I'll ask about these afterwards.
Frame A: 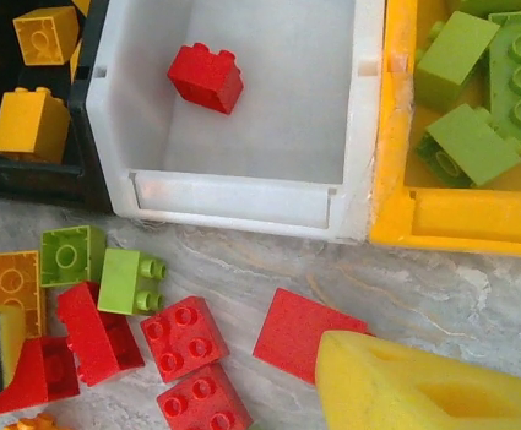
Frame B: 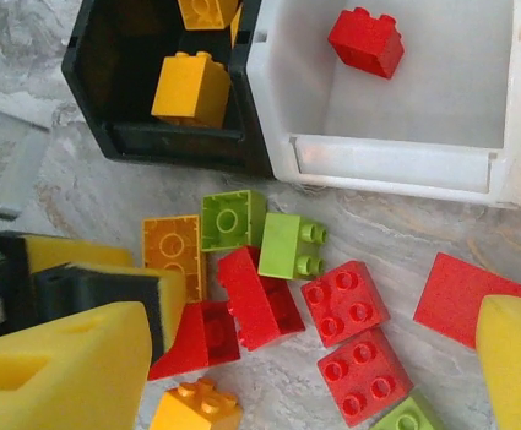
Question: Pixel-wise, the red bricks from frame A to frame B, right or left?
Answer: right

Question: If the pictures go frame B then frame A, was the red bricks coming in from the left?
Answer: no

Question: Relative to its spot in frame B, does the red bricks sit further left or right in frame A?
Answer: left

